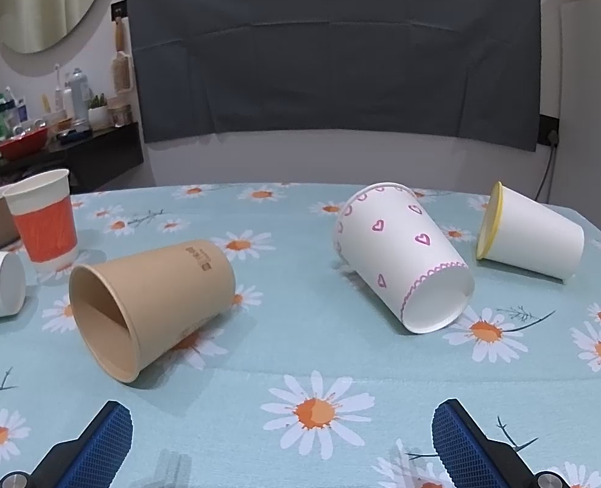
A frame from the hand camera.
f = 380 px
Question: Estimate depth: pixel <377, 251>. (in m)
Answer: 0.236 m

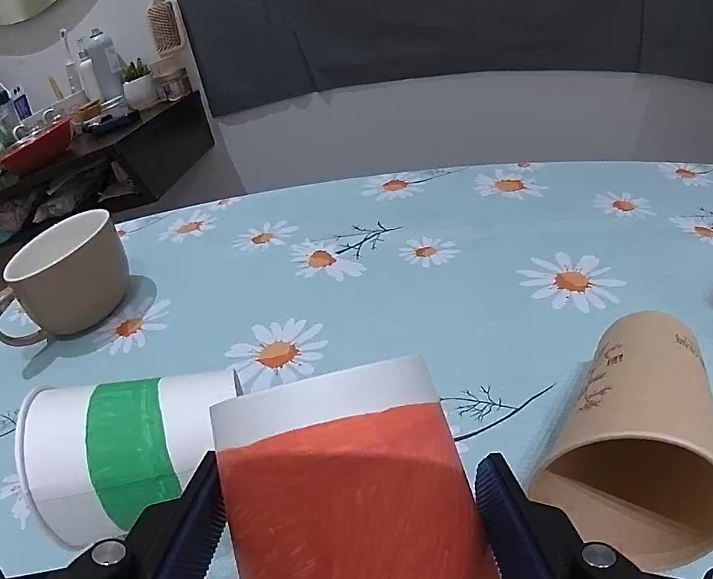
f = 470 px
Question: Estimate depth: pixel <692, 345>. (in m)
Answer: 0.150 m

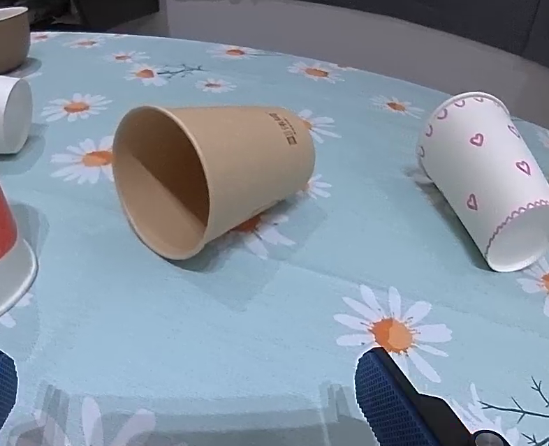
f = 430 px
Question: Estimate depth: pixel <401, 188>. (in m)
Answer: 0.283 m

